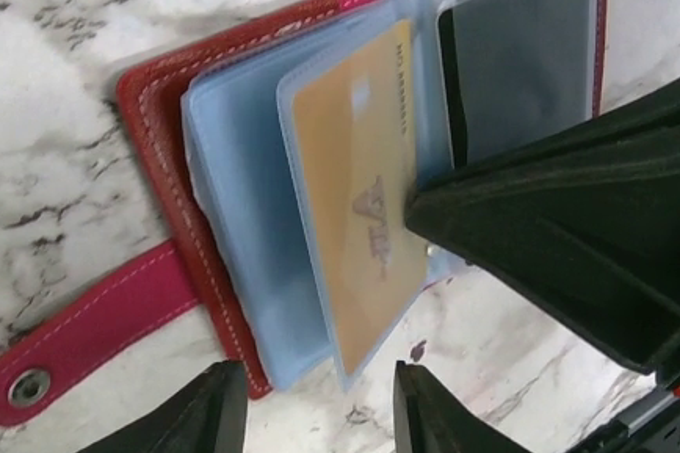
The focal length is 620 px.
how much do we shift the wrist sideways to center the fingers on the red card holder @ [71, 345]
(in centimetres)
6.1 centimetres to the left

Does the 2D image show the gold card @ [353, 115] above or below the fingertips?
above

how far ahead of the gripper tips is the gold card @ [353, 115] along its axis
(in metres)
0.050 metres

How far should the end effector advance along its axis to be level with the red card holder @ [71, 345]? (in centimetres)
0.6 centimetres

